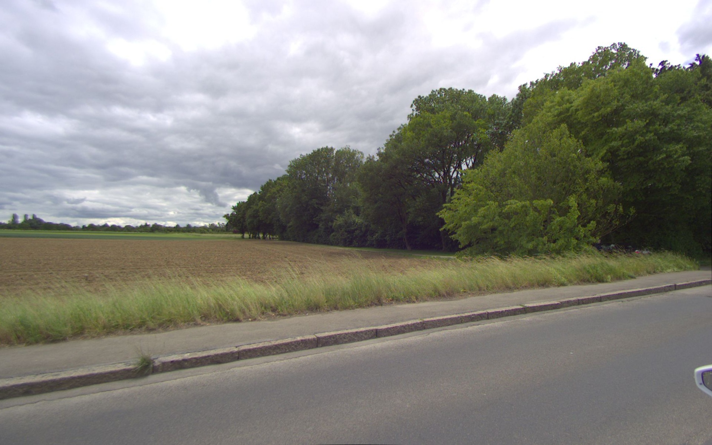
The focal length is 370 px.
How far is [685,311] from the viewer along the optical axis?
7.30m

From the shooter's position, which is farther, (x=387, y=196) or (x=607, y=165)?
(x=387, y=196)

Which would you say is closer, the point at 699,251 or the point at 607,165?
the point at 607,165

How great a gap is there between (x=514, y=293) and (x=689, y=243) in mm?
25129

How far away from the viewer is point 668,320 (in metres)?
6.49

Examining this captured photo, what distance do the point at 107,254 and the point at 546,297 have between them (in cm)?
4049

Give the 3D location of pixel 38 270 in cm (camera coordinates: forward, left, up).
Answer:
(2263, 1988, -270)

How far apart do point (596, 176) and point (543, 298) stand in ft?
56.9

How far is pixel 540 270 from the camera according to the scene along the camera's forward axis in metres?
11.0

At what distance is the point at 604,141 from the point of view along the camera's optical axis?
73.6ft

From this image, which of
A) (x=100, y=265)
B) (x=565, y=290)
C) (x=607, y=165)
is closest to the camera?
(x=565, y=290)

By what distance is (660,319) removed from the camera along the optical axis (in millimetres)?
6673

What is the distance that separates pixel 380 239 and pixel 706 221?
4355 cm

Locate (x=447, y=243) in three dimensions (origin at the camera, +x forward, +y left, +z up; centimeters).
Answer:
(5241, -1275, -256)

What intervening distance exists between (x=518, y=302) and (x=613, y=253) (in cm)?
991

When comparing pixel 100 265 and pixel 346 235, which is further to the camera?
pixel 346 235

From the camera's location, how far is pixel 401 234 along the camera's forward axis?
60.6 m

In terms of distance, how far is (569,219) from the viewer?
17971 millimetres

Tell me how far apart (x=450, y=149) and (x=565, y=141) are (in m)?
25.1

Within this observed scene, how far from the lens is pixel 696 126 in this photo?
20.7m

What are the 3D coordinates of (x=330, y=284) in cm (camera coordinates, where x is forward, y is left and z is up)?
(792, 61, -125)

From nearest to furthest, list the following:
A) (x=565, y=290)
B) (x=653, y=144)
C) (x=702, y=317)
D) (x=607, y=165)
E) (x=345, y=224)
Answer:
(x=702, y=317) < (x=565, y=290) < (x=653, y=144) < (x=607, y=165) < (x=345, y=224)

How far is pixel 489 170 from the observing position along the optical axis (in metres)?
21.5
